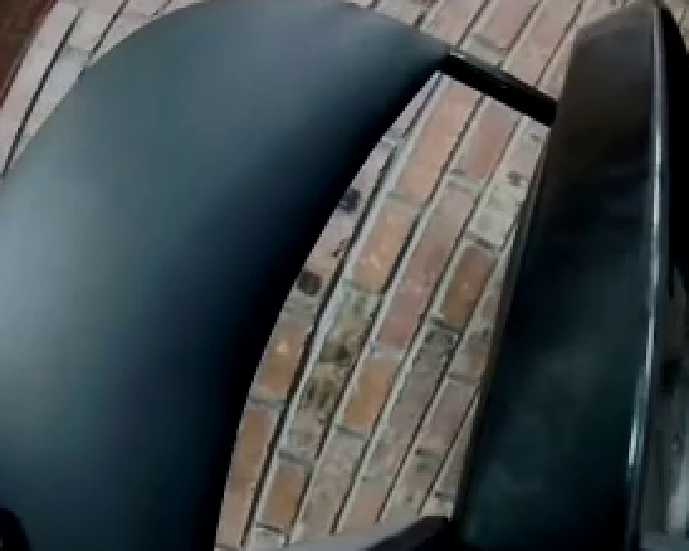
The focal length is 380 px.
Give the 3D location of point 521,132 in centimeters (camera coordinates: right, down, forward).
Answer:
(22.3, -20.3, 47.2)

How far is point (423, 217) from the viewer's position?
481 millimetres

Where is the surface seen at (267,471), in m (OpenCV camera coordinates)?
(-0.117, 0.255, 0.506)

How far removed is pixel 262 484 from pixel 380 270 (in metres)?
0.330

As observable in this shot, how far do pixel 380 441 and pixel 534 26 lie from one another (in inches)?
24.53

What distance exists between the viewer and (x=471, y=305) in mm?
489

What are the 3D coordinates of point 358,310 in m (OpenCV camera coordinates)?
(0.016, 0.043, 0.490)

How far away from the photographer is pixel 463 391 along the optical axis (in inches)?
19.60

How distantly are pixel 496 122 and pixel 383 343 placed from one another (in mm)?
327

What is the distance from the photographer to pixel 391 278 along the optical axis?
0.487m

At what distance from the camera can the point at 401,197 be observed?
480 mm

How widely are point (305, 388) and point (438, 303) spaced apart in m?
0.202

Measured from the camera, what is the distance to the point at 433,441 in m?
0.503

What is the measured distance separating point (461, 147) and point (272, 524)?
577 millimetres

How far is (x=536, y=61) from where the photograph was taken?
46.4 centimetres

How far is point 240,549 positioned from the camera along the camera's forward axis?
20.26 inches

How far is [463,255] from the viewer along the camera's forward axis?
0.485 metres
